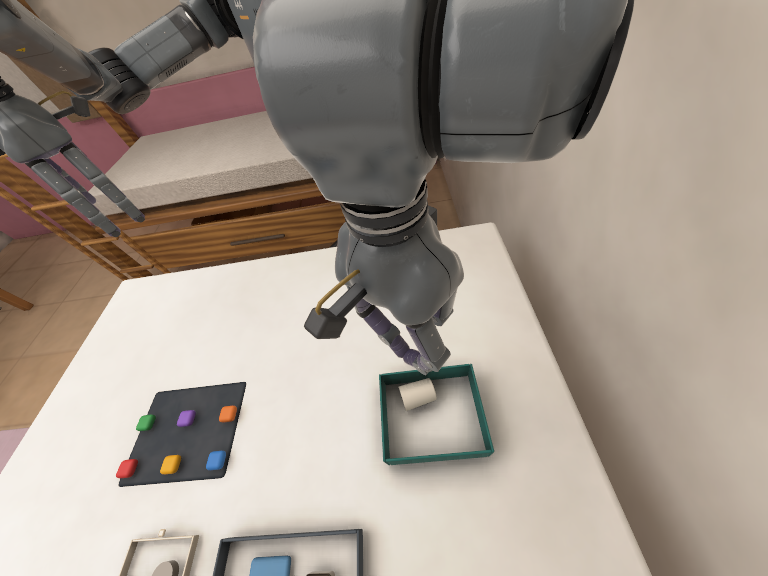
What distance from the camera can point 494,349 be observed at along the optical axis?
57.6 cm

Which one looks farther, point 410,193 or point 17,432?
point 17,432

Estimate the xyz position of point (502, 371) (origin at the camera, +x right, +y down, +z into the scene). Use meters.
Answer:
(0.227, 0.160, 0.548)

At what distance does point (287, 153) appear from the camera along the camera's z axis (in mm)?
1439

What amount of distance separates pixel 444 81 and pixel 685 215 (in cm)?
48.6

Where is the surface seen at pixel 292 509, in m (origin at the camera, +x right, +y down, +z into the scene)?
(-0.151, 0.365, 0.470)

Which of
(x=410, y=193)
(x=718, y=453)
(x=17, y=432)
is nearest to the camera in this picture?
(x=410, y=193)

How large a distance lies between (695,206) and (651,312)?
0.581 ft

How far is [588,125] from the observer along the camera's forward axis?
10.8cm

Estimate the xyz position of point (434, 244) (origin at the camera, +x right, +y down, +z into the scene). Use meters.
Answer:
(0.036, -0.031, 0.205)

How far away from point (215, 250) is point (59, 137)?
149.1cm

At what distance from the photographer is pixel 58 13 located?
1549mm

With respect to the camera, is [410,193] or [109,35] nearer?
[410,193]

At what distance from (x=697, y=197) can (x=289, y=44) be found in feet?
1.695

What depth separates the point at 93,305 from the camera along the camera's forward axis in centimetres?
196.2

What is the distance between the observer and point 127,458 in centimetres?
56.2

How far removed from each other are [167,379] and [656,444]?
3.233 ft

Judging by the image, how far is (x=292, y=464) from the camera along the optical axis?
1.672ft

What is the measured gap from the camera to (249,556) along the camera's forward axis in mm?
443

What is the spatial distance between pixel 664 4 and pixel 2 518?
135.9 cm

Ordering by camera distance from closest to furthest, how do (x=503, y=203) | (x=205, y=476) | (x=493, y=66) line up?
(x=493, y=66)
(x=205, y=476)
(x=503, y=203)

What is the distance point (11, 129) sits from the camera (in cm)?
39.2

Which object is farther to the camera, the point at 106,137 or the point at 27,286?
the point at 27,286
